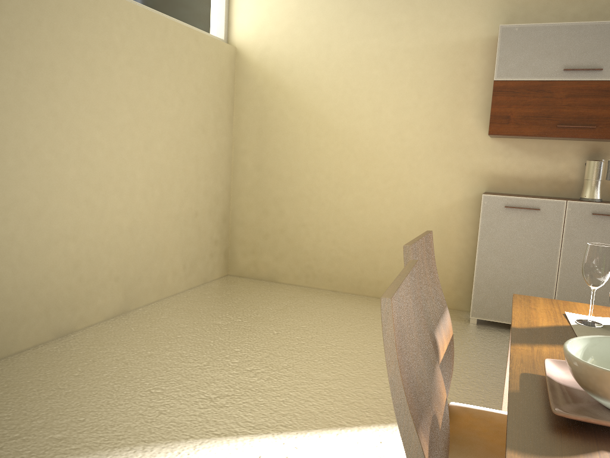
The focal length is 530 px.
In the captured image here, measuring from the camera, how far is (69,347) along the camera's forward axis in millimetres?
3208

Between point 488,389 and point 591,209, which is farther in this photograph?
point 591,209

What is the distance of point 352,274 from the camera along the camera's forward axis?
480 cm

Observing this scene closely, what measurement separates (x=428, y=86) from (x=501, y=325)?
2023mm

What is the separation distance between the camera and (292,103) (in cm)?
484

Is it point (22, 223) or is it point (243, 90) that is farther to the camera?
point (243, 90)

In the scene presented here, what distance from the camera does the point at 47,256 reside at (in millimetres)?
3203

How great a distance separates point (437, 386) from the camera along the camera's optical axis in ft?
3.59

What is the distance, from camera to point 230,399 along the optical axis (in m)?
2.65

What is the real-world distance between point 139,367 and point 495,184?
3014 millimetres

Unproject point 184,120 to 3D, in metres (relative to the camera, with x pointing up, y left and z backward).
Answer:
(0.90, 0.99, -4.35)

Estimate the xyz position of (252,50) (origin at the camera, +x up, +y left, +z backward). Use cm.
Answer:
(166, 49, -494)

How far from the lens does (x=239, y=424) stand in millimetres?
2415

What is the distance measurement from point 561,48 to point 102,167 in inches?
129

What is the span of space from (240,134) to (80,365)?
2.78 m

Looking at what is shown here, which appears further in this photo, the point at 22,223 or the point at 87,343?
the point at 87,343

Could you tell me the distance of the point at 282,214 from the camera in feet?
16.4

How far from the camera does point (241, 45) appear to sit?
497 centimetres

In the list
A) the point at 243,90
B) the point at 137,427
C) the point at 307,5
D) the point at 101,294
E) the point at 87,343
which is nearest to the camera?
the point at 137,427

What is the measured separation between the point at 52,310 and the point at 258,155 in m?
2.41

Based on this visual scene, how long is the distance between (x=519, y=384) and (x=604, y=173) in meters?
3.49

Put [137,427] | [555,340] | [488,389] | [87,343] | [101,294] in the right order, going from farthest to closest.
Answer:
[101,294], [87,343], [488,389], [137,427], [555,340]

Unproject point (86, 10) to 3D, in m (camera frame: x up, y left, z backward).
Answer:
(1.36, 1.36, -3.29)
